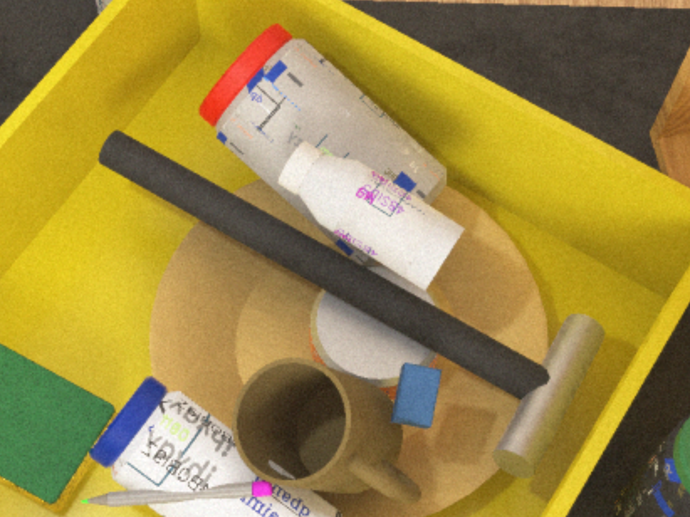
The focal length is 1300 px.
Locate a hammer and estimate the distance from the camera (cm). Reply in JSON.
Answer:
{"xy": [385, 302], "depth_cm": 79.6}

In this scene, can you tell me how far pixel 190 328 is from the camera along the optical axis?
0.838 m

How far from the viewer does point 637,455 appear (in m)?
0.829

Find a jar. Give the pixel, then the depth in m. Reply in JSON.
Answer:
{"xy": [316, 113], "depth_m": 0.794}

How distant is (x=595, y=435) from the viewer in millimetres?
707

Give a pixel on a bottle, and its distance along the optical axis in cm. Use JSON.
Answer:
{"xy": [371, 214], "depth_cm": 75.2}

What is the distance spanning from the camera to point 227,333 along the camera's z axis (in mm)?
846

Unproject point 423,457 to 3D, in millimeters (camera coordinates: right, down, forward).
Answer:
(50, 125, 810)

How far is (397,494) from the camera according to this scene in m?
0.700

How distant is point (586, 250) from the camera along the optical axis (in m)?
0.883

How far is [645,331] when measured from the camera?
86.4 cm

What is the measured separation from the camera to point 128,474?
71.4cm
